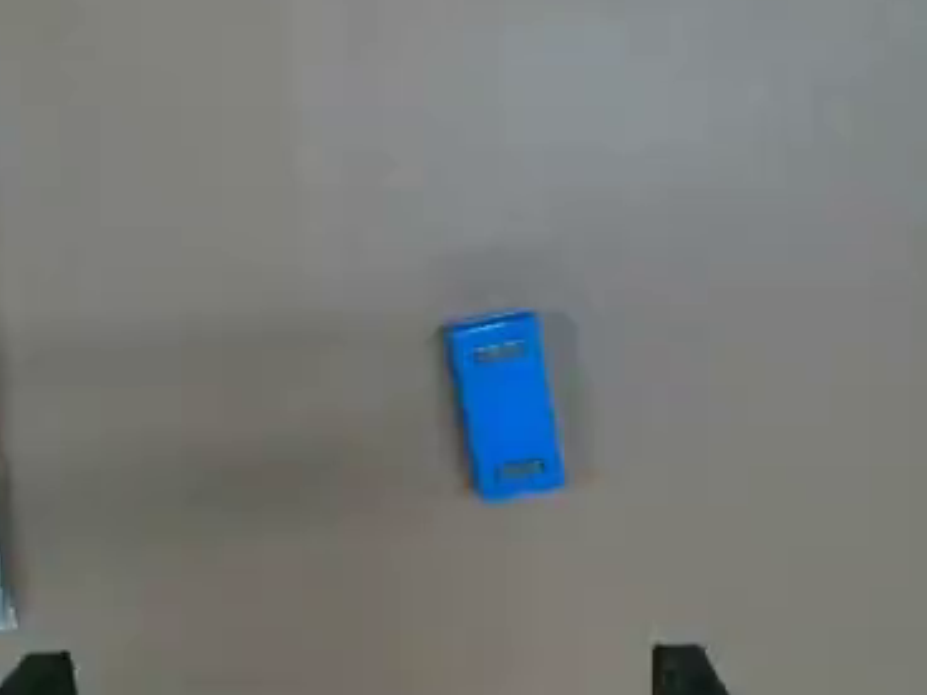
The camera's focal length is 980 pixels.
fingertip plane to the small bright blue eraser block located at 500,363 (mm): 418
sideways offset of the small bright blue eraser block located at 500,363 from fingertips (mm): 50 to the right
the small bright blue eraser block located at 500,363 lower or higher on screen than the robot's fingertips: higher
